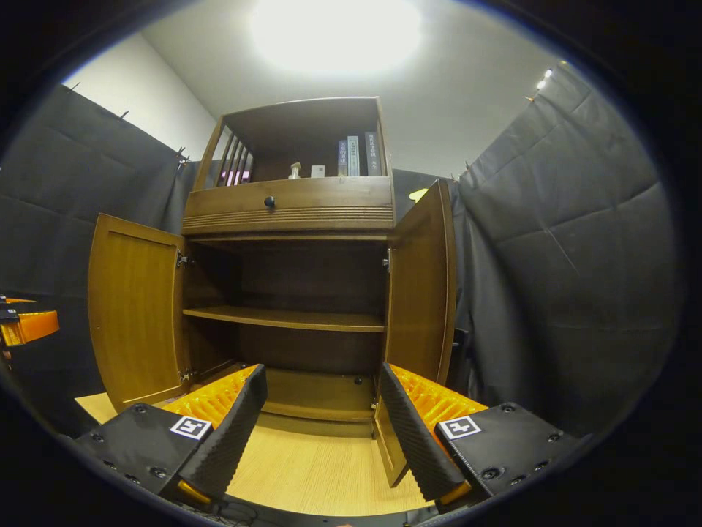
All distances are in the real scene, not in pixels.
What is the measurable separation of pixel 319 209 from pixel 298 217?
50 millimetres

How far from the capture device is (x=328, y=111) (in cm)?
65.8

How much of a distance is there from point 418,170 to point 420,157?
0.448ft

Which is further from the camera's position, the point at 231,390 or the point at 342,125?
the point at 342,125

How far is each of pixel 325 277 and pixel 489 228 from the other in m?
0.89

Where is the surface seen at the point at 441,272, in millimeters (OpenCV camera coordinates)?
(95, 10, 234)

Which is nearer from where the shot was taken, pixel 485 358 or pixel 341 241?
pixel 341 241

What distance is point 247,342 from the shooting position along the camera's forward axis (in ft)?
2.66

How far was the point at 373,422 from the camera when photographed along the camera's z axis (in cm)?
47.2

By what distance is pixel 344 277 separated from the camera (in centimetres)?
81.8

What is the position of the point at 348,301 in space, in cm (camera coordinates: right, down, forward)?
(-0.7, 15.2, 81.0)

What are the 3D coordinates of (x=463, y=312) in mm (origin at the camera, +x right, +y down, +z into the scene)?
(653, 313, 1221)

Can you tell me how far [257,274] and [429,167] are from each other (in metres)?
1.39

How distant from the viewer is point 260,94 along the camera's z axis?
133.2cm

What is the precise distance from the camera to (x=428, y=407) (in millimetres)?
89

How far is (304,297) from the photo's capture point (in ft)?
2.65

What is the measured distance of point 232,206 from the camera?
49.5 cm

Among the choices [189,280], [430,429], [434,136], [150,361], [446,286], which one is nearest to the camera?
[430,429]

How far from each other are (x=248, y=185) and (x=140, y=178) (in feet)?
2.47

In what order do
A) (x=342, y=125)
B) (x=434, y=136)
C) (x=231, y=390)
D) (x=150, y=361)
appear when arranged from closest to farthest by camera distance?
(x=231, y=390)
(x=150, y=361)
(x=342, y=125)
(x=434, y=136)

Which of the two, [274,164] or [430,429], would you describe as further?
[274,164]

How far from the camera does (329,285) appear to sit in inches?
32.05

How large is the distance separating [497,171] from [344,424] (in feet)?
4.41
